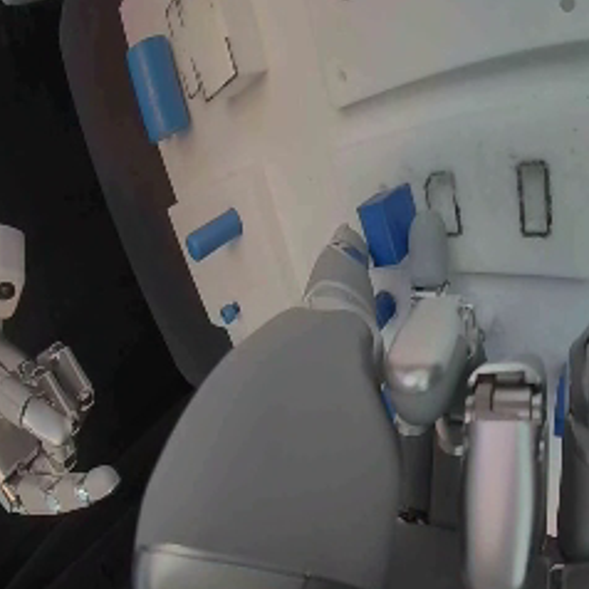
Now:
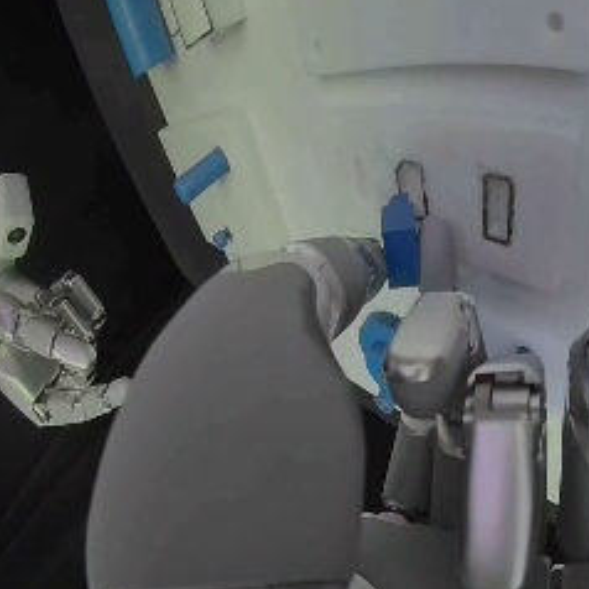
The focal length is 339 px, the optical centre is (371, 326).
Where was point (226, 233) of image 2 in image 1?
[234, 307]
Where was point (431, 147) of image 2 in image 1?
[462, 149]
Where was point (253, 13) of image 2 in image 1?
[275, 63]
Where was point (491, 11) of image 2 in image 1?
[509, 3]
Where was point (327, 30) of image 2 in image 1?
[353, 57]
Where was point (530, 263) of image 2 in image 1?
[573, 251]
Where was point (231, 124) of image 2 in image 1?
[245, 184]
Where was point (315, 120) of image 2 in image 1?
[337, 156]
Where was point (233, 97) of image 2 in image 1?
[249, 155]
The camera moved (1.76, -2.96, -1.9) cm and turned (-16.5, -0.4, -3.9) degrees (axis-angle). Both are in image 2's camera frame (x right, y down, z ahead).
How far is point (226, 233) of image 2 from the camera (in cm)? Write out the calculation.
Match in image 1: (234, 307)
Lens distortion: too large to triangulate
Depth by eye ≈ 26.8 cm
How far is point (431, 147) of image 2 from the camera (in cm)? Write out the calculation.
Match in image 1: (462, 149)
Lens distortion: too large to triangulate
Depth by eye ≈ 12.0 cm
